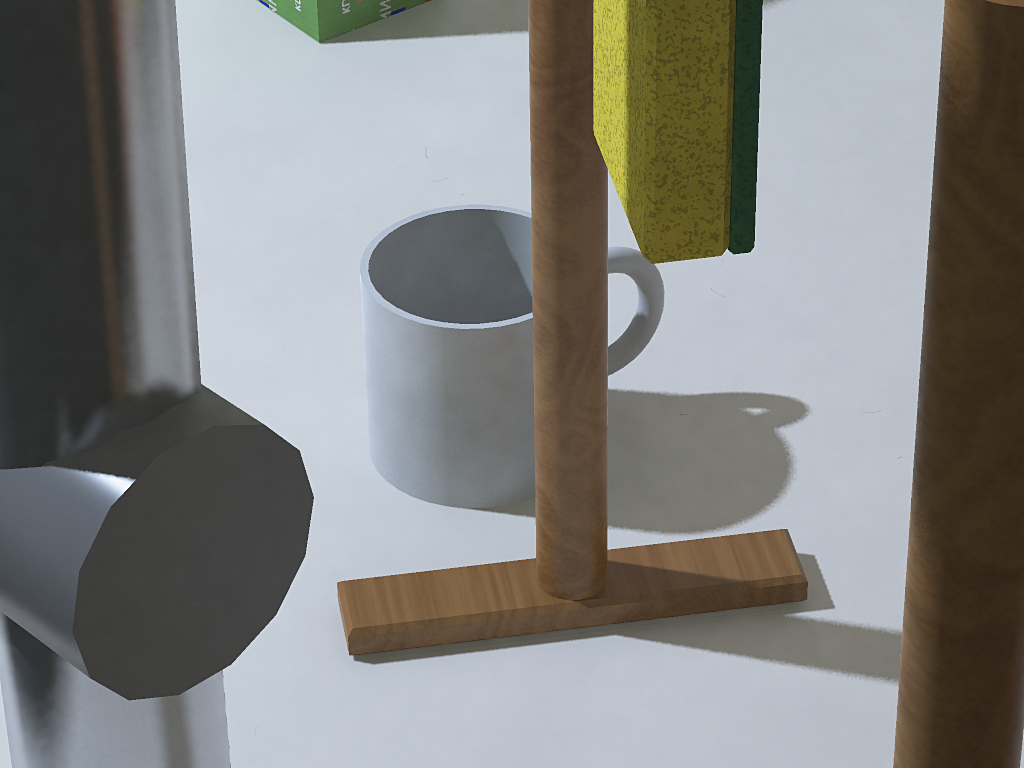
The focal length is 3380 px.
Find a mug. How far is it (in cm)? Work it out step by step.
Pixel: (465, 374)
Edges: (445, 207), (449, 506)
Apparent size = sqrt((449 - 445)^2 + (506 - 207)^2) = 299 px
Real size: about 11.0 cm
Depth = focal length * real size / apparent size = 3380 * 11.0 / 299 = 124.3 cm
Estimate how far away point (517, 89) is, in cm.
145.8
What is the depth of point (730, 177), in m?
0.795
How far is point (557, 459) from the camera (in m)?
1.121
